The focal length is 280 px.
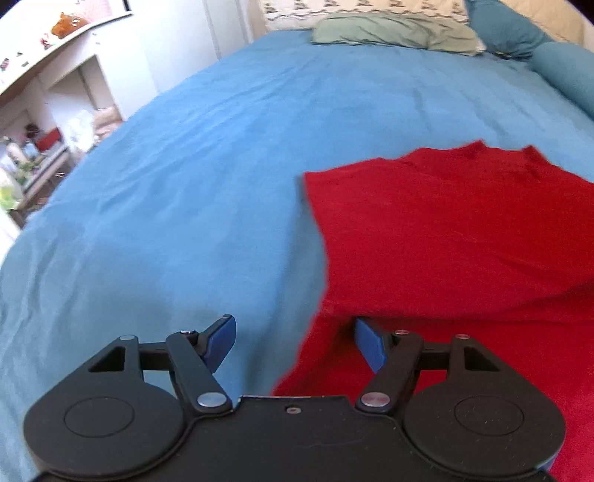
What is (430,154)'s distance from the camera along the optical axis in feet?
0.779

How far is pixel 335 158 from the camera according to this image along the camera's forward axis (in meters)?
0.255

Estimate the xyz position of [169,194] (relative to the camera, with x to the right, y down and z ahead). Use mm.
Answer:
(-130, -65, 254)

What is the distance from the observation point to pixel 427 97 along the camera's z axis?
355mm

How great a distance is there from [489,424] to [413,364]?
0.034 m

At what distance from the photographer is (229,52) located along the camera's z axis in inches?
40.85

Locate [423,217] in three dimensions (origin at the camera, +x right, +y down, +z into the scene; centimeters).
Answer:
(9.3, -3.0, 18.4)

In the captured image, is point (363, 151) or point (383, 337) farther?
point (363, 151)

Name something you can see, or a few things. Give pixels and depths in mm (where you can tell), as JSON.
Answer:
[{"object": "pale green pillow", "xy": [393, 33], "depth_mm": 664}, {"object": "blue bedspread", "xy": [185, 185], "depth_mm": 260}, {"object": "patterned cream pillow", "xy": [356, 9]}]

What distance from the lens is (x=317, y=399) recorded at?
2.45 inches

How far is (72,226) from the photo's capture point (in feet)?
0.816

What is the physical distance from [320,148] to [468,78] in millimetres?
505

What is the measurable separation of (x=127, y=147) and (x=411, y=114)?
42.6 centimetres

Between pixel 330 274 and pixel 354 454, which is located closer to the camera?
pixel 354 454

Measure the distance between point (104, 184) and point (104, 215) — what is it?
80mm

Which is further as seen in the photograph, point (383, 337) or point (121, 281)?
point (121, 281)

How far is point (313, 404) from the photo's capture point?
0.060 meters

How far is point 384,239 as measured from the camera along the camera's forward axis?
0.566ft
